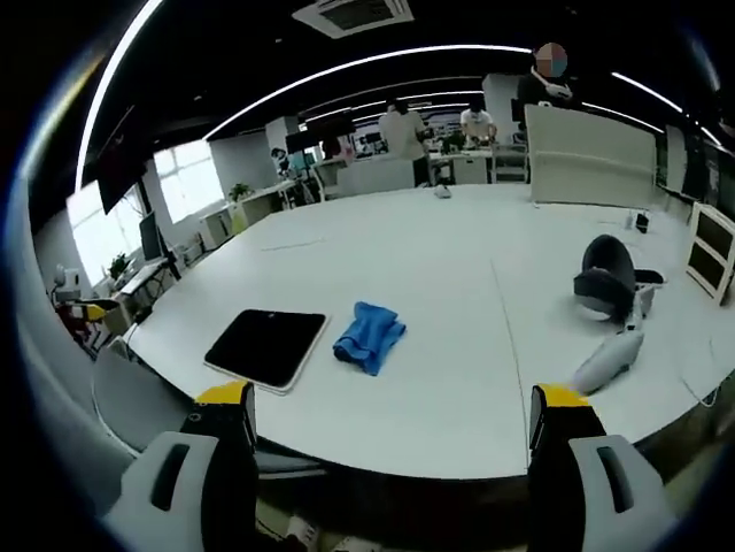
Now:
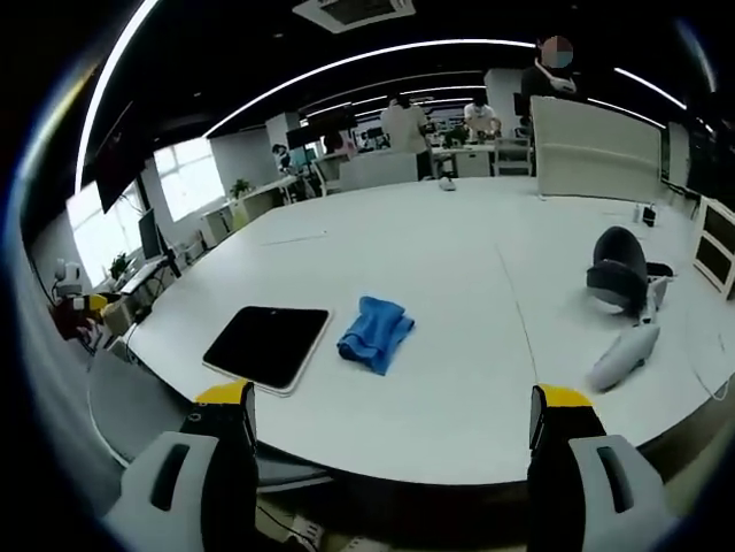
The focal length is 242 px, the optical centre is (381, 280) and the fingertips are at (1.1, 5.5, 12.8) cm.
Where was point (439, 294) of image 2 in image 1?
[430, 300]
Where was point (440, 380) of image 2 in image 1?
[429, 380]
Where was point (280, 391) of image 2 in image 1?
[279, 389]
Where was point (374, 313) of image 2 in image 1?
[368, 318]
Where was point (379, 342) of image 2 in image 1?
[372, 344]
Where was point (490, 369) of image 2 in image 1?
[477, 372]
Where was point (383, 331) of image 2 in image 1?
[376, 334]
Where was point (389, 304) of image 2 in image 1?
[382, 309]
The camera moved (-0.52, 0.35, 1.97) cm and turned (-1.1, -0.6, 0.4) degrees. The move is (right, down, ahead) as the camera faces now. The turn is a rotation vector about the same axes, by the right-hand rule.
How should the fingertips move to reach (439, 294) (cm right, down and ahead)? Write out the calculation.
Match in image 1: (430, 300)
Lens distortion: small
Corrected for the turn = (430, 300) rotated by (1.1, 0.6, -0.4) degrees = (433, 295)
Disparity in x = 433 - 439 = -6 px, too small to triangulate
Estimated depth ≈ 36.6 cm
Right of the camera ≈ 8.9 cm
Down from the camera ≈ 2.3 cm
Offset = (right, down, depth) - fingertips = (8.9, 2.3, 36.6) - (1.1, 5.5, 12.8) = (7.8, -3.2, 23.8) cm
Between the fingers? no
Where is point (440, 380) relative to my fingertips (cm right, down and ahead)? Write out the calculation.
Match in image 1: (429, 380)
Lens distortion: small
Corrected for the turn = (429, 380) rotated by (1.1, 0.6, -0.4) degrees = (432, 374)
Disparity in x = 432 - 440 = -8 px, too small to triangulate
Estimated depth ≈ 24.1 cm
Right of the camera ≈ 6.4 cm
Down from the camera ≈ 10.8 cm
Offset = (right, down, depth) - fingertips = (6.4, 10.8, 24.1) - (1.1, 5.5, 12.8) = (5.3, 5.3, 11.3) cm
Between the fingers? no
